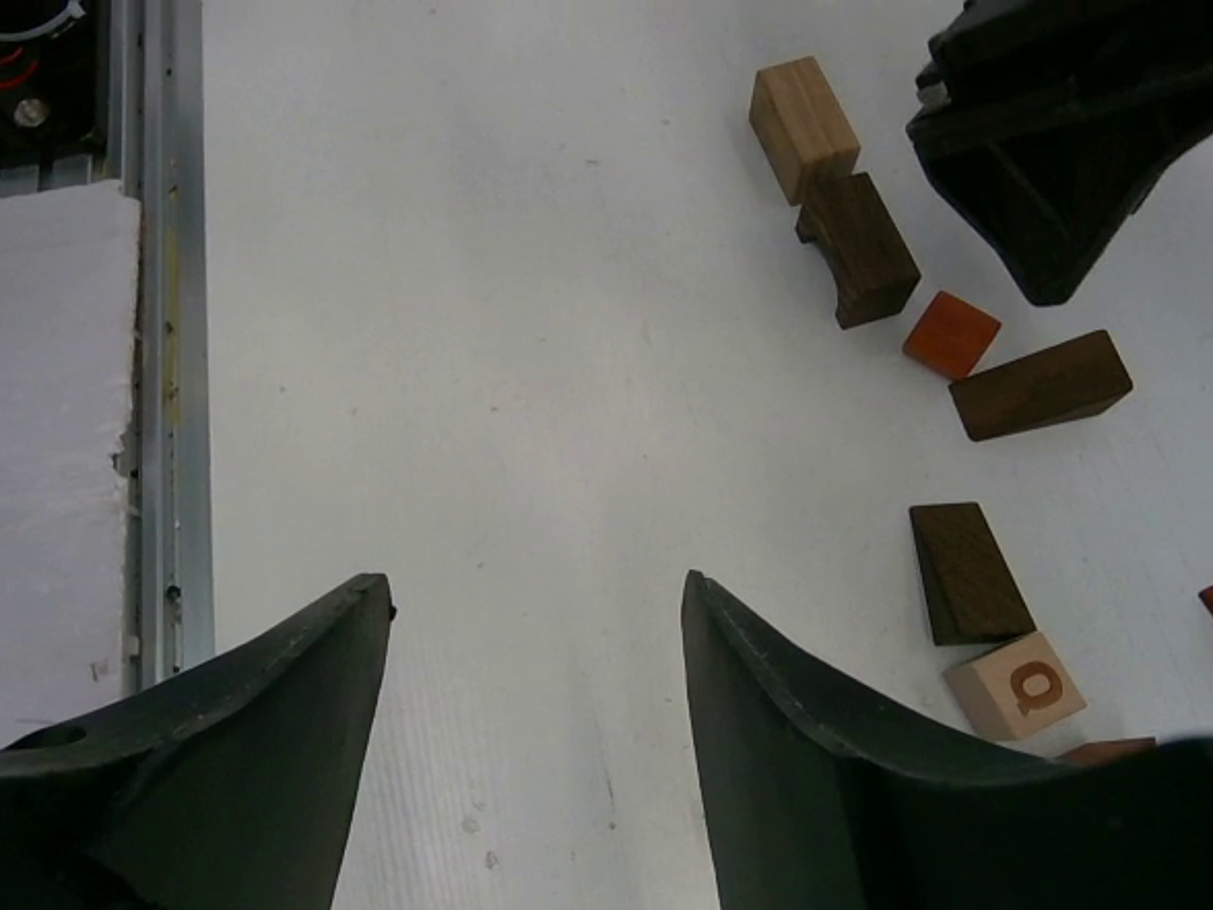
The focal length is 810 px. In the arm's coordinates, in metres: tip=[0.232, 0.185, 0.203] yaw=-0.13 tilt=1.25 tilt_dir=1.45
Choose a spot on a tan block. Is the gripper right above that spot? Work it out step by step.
Tan block: pixel (1018, 690)
Where the gripper would land: (570, 714)
Gap right in the image ≈ 0.163 m
Gap up in the image ≈ 0.004 m
Image right, in the arm's axes = (cos(yaw), sin(yaw)) = (cos(-0.13), sin(-0.13)) = (0.992, -0.130)
Image up, in the arm's axes = (-sin(yaw), cos(yaw)) = (0.130, 0.992)
Move = gap right · image right + gap up · image up = 0.163 · (0.992, -0.130) + 0.004 · (0.130, 0.992) = (0.162, -0.017) m
Target = tip + move = (0.232, 0.185) + (0.162, -0.017) = (0.394, 0.168) m
Distance to move = √(0.162² + (-0.017)²) = 0.163 m
Lined up (within 0.02 m)? 0.163 ≥ 0.02, so no
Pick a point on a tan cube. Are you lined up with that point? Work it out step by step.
Tan cube: pixel (807, 139)
Where the gripper would land: (570, 714)
Gap right in the image ≈ 0.110 m
Gap up in the image ≈ 0.254 m
Image right, in the arm's axes = (cos(yaw), sin(yaw)) = (cos(-0.13), sin(-0.13)) = (0.992, -0.130)
Image up, in the arm's axes = (-sin(yaw), cos(yaw)) = (0.130, 0.992)
Move = gap right · image right + gap up · image up = 0.110 · (0.992, -0.130) + 0.254 · (0.130, 0.992) = (0.142, 0.238) m
Target = tip + move = (0.232, 0.185) + (0.142, 0.238) = (0.374, 0.423) m
Distance to move = √(0.142² + 0.238²) = 0.277 m
Lined up (within 0.02 m)? 0.277 ≥ 0.02, so no
